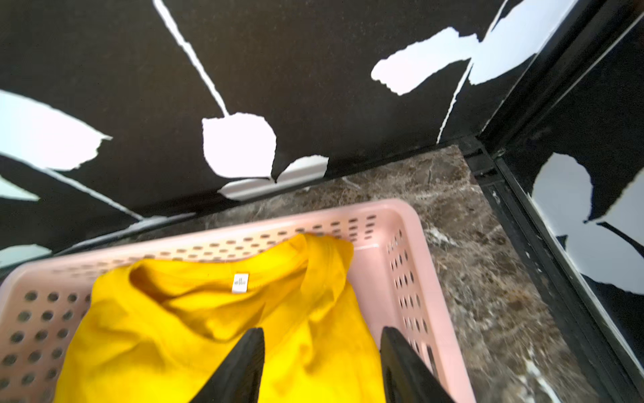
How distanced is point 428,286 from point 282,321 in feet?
0.333

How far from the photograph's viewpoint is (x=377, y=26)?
0.503ft

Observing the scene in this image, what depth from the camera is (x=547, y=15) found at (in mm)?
178

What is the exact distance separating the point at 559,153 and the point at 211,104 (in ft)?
1.136

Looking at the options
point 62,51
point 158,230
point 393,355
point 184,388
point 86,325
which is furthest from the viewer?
point 158,230

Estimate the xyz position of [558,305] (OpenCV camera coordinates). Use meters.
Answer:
(0.238, 0.091, 0.223)

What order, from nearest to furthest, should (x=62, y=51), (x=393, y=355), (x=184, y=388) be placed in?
1. (x=393, y=355)
2. (x=62, y=51)
3. (x=184, y=388)

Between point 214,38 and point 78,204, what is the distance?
0.776 feet

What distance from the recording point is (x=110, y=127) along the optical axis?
0.173 meters

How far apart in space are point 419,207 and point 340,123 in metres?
0.121

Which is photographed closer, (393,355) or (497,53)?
(393,355)

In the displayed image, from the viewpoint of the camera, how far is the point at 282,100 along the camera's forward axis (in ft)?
0.616

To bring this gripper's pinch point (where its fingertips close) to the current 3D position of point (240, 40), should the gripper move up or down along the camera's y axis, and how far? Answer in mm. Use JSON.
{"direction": "up", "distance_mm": 149}

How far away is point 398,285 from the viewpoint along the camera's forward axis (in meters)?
0.195

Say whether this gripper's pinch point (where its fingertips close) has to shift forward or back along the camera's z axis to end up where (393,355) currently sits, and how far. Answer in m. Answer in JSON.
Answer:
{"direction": "back", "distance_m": 0.019}

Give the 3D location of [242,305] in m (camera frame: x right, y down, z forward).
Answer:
(-0.068, 0.082, 0.201)

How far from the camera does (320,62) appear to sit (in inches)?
6.56

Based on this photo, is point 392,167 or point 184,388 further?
point 392,167

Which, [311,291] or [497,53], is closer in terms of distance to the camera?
[311,291]

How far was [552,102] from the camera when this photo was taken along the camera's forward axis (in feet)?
0.743

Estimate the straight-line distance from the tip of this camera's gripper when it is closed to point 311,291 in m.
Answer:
0.076

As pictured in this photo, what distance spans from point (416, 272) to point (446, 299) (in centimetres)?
9.4

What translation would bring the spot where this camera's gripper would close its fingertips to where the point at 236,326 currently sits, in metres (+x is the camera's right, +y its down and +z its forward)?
(-0.069, 0.043, 0.094)

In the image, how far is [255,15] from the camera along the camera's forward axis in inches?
5.20

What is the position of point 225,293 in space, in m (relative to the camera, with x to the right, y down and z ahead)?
(-0.084, 0.072, 0.204)

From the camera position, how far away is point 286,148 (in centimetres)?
23.7

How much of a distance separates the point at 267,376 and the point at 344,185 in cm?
18.8
